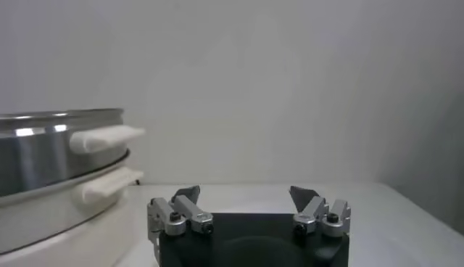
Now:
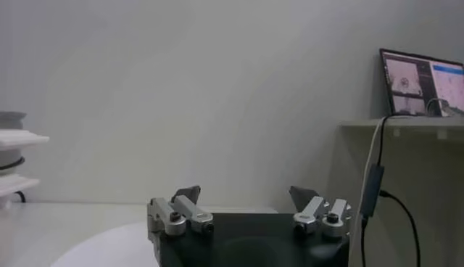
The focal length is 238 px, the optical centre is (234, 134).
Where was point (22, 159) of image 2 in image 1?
[128, 151]
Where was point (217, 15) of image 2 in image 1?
out of view
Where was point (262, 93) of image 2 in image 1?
[361, 46]
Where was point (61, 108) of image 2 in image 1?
[153, 98]
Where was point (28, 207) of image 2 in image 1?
[142, 189]
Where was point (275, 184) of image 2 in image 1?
[385, 156]
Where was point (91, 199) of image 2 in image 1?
[190, 181]
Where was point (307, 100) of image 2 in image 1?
[426, 44]
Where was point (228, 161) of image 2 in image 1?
[323, 133]
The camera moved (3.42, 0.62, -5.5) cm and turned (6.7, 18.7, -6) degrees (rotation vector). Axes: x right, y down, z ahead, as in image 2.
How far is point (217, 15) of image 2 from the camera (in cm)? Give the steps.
In image 1: out of view, so can't triangulate
Estimated depth: about 65.8 cm
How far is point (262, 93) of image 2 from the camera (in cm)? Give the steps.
In image 1: (361, 46)
Lens distortion: small
Without the rotation = (361, 46) rotated by (-6.7, -18.7, 6) degrees = (277, 92)
Shift in x = 277 - 262 = 15 px
Pixels from centre = 277 - 234 = 43 px
Depth = (focal length * move right - pixels from centre * move ahead) / shift = (238 * 3.42 - 43 * (-5.5)) / 15 = (813.96 - (-236.5)) / 15 = 1050.46 / 15 = 70.0 cm
